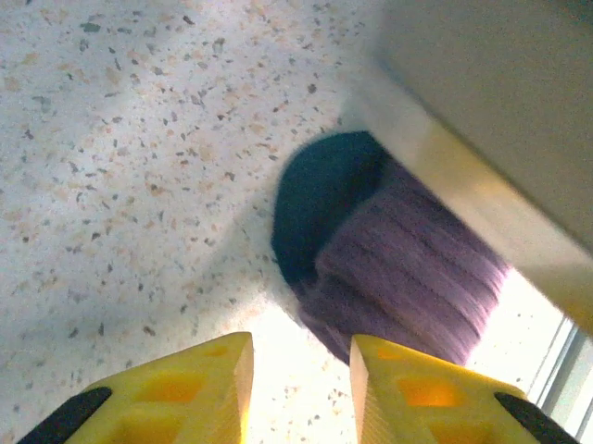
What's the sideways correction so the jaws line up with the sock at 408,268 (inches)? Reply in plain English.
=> Just about 1 inch to the right.
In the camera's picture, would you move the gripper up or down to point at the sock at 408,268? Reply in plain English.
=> Looks like up.
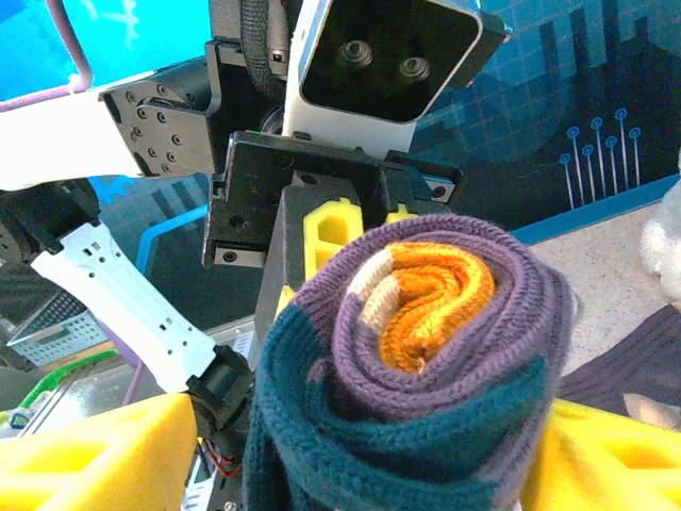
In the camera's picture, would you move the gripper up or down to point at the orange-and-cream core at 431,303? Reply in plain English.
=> Looks like up.
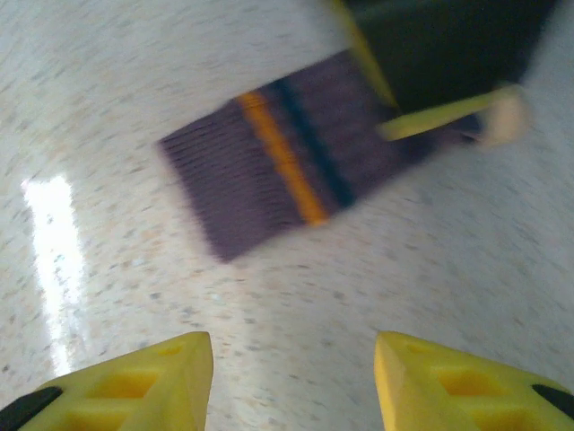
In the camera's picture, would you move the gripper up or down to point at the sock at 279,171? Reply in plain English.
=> Looks like up.
